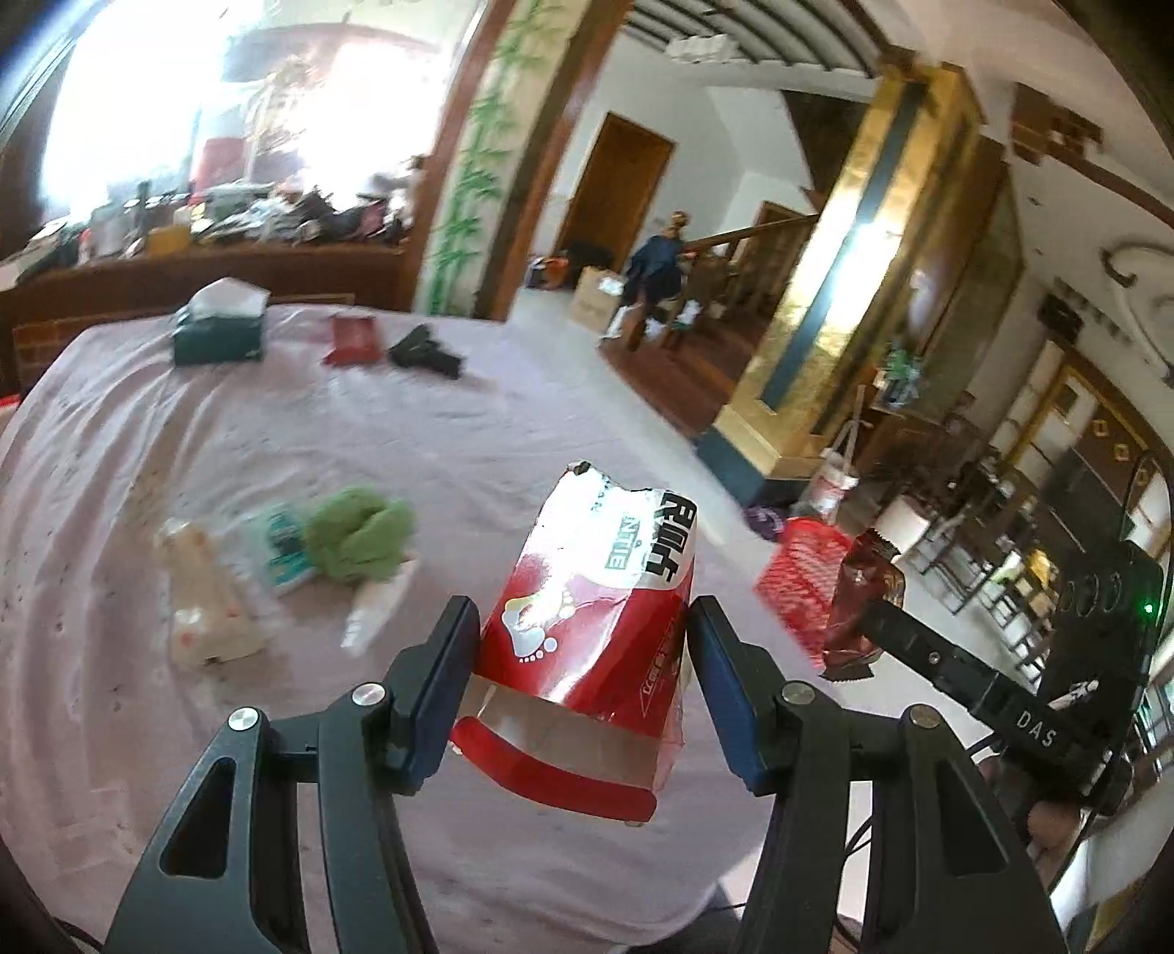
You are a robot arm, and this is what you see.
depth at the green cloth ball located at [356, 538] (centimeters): 28
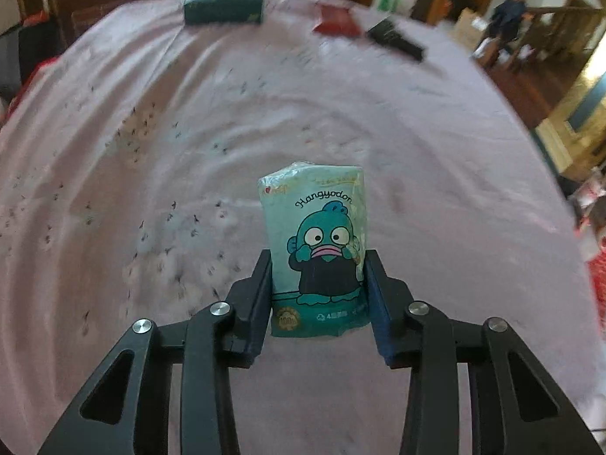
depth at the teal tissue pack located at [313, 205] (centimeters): 10
